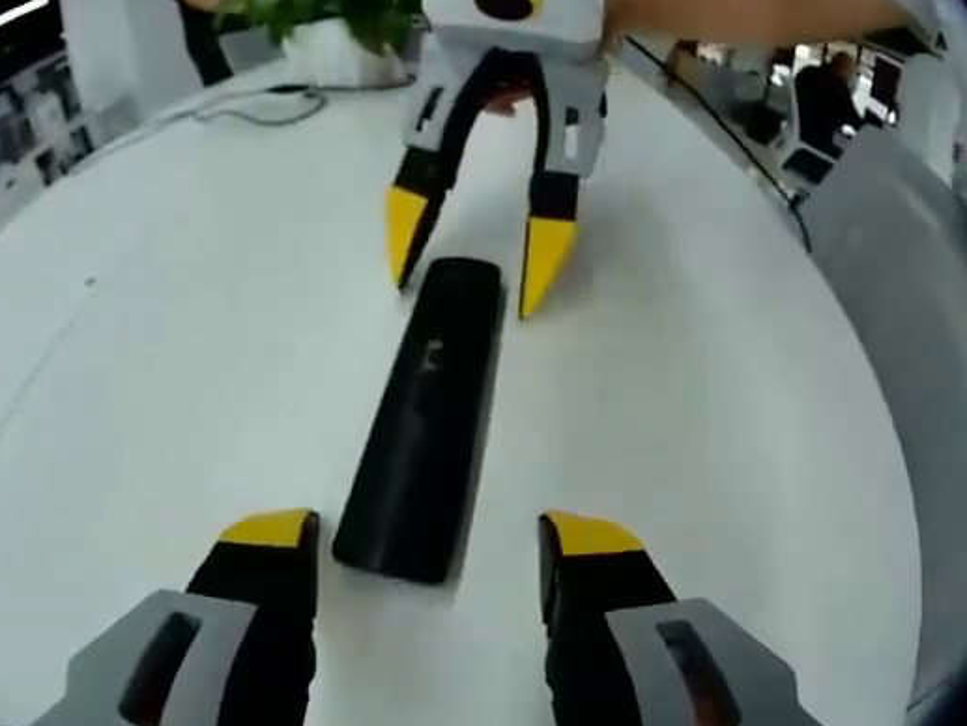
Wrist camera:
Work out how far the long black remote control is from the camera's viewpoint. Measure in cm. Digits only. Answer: 12.0
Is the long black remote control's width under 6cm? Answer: Yes.
